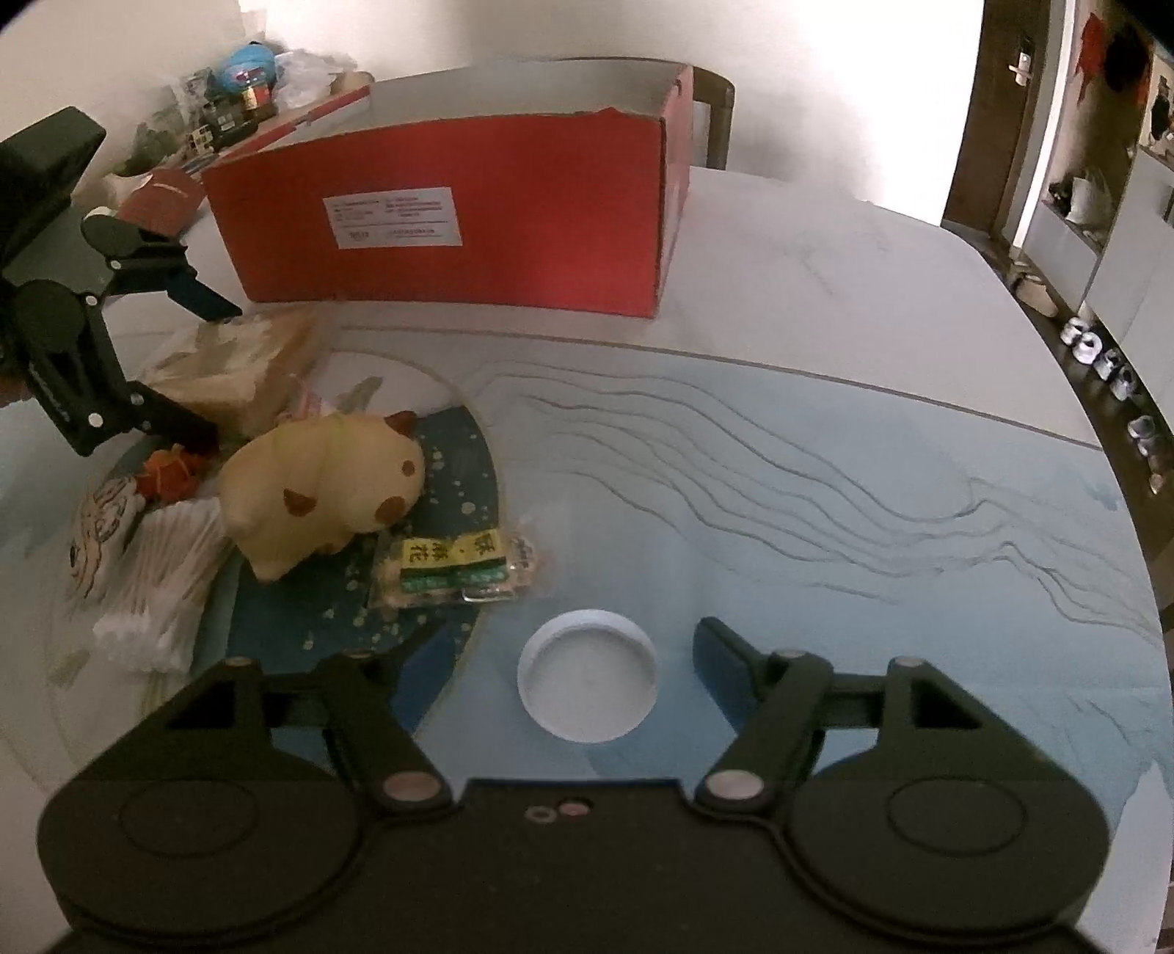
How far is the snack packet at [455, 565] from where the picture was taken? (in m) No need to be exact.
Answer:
about 0.17 m
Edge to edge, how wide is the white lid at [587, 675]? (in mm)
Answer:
about 39 mm
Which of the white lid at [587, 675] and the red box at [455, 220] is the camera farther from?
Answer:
the red box
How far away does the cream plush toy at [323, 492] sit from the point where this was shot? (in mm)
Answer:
about 164 mm
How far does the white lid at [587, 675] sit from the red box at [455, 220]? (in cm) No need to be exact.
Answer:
about 22 cm
